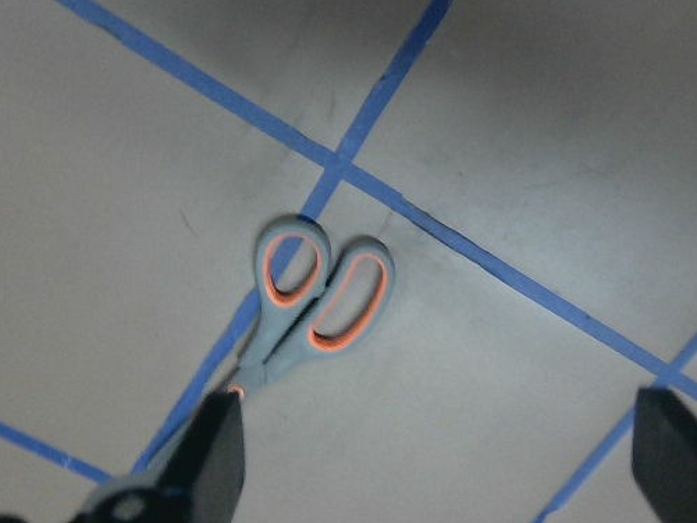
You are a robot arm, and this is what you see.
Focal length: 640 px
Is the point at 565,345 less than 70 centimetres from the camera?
yep

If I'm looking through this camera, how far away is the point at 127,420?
about 37.9 centimetres

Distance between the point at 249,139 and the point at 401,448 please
about 20.0 centimetres

